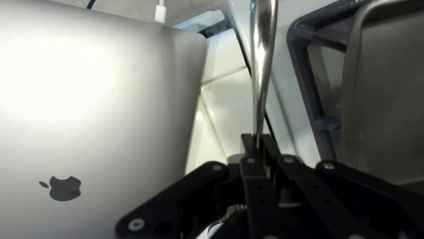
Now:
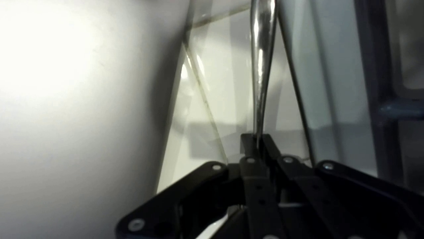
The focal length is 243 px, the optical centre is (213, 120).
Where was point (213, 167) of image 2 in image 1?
on the gripper
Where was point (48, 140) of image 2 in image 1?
[126, 154]
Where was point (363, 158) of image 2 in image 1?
[310, 153]
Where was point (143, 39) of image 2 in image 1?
[177, 95]
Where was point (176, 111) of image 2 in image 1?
[195, 131]
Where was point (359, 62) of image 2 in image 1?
[300, 97]
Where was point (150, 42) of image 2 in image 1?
[181, 96]
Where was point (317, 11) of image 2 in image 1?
[273, 71]
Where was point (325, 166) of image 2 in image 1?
on the gripper
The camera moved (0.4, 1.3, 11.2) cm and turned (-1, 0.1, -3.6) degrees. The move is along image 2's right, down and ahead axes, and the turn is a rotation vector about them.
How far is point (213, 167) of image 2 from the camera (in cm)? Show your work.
Same point in image 1: it moves with the camera, so can't triangulate
Estimated depth ~ 11.9 cm
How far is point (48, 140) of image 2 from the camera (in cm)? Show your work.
Same point in image 1: (126, 154)
Lens distortion: small
Corrected for the turn = (126, 154) rotated by (1, -0.1, 3.6) degrees = (124, 144)
Disparity in x = 124 - 48 = 76 px
Pixels from centre = 124 - 213 = -89 px
Depth = (focal length * move right - pixels from centre * move ahead) / disparity = (243 * 0.4 - (-89) * 11.2) / 76 = (97.2 - (-996.8)) / 76 = 1094 / 76 = 14.4 cm
